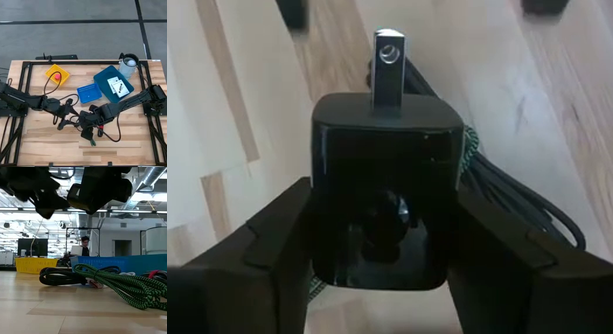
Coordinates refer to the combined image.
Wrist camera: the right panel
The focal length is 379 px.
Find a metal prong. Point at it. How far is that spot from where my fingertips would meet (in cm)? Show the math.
Where the fingertips would meet: at (375, 191), depth ≈ 10.9 cm
Metal prong: at (389, 65), depth ≈ 8.2 cm
Ahead = object depth − fingertip depth = 8.2 − 10.9 = -2.7 cm
Right of the fingertips ≈ 0.0 cm
Down from the fingertips ≈ -3.2 cm
Straight-line distance = √(ahead² + right² + down²) = √((-2.7)² + 0.0² + (-3.2)²) = 4.2 cm
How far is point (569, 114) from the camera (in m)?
0.214
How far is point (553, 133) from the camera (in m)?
0.215
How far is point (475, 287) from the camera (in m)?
0.077
